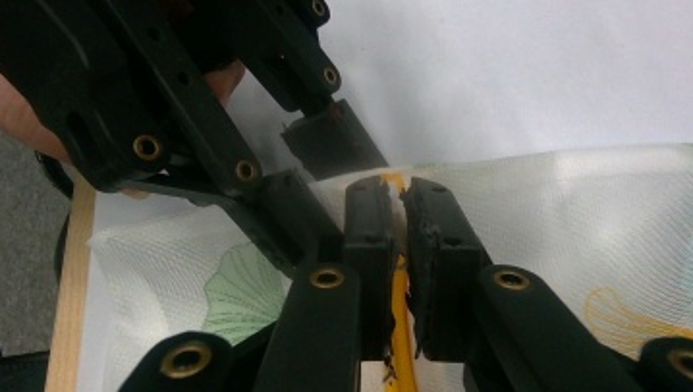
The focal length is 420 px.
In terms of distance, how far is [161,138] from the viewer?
0.299 feet

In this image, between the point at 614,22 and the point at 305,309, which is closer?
the point at 305,309

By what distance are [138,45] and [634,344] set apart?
0.529 ft

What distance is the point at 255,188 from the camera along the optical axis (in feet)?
0.328

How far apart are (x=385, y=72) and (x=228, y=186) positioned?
0.385ft

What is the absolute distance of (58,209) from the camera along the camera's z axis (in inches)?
33.46

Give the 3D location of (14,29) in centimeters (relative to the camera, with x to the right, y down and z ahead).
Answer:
(-6.7, -3.4, 8.5)

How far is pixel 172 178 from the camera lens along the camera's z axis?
3.81 inches

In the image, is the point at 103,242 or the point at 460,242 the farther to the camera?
the point at 103,242

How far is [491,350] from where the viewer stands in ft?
0.219

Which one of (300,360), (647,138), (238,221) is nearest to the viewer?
(300,360)

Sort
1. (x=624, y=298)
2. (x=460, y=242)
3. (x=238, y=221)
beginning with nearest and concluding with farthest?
(x=460, y=242), (x=238, y=221), (x=624, y=298)

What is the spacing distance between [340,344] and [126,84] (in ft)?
0.230

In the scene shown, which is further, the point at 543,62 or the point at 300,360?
the point at 543,62

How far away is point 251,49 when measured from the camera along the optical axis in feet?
0.402

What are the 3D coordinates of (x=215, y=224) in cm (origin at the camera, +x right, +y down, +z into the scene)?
(-4.7, 1.0, 15.0)

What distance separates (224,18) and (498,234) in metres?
0.114

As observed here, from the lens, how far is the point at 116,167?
0.089 metres

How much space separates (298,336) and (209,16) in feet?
0.329

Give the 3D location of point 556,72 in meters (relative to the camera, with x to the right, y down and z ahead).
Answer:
(0.096, -0.056, 0.189)

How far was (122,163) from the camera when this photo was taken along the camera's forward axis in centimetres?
8.7

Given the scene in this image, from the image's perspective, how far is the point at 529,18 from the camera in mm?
207

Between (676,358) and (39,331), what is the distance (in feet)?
3.048
